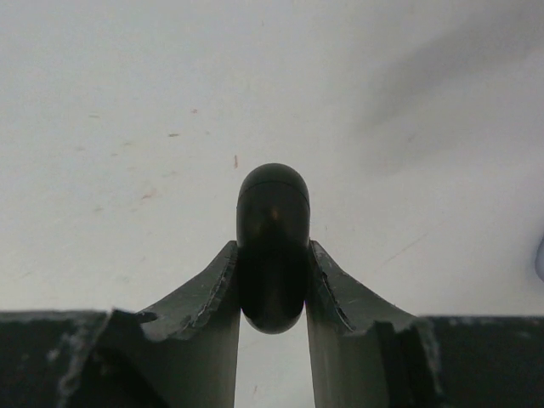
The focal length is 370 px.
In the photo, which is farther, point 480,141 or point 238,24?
point 480,141

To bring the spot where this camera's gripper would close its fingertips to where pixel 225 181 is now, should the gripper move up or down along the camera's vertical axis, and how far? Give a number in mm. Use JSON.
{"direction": "up", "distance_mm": 31}

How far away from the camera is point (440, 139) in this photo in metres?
0.222

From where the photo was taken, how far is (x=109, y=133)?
0.190 m

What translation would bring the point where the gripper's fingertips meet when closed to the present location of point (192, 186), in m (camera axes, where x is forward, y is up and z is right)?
(0.058, 0.028, -0.046)

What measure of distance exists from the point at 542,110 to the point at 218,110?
0.201 m

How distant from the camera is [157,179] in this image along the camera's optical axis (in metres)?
0.203

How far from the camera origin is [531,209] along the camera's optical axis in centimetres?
25.3

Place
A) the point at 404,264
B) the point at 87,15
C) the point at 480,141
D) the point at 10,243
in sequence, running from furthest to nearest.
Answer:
the point at 404,264 > the point at 480,141 > the point at 10,243 > the point at 87,15

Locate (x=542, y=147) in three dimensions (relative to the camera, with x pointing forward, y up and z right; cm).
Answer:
(23.7, 3.7, 17.8)

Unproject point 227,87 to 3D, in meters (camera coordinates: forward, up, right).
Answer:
(0.191, 0.061, -0.023)

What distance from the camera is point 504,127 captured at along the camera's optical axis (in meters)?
0.227

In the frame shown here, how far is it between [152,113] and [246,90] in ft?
0.166

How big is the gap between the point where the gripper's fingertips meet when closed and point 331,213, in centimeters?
8.8

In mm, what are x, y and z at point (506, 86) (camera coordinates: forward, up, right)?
(217, 71, 141)

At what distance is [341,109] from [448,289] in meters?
0.161

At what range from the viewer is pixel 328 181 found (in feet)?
0.722

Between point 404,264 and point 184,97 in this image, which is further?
point 404,264

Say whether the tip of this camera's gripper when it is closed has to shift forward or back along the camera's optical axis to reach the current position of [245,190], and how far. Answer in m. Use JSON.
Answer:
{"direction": "back", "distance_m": 0.028}

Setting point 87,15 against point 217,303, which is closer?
point 217,303

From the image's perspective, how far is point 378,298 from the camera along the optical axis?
87 millimetres

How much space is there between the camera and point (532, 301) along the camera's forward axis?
0.940 feet

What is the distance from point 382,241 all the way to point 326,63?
12.0cm

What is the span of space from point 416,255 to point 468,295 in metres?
0.063

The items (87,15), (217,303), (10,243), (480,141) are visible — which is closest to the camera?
(217,303)

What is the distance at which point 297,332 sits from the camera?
0.259 metres

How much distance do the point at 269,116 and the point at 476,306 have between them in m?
0.218
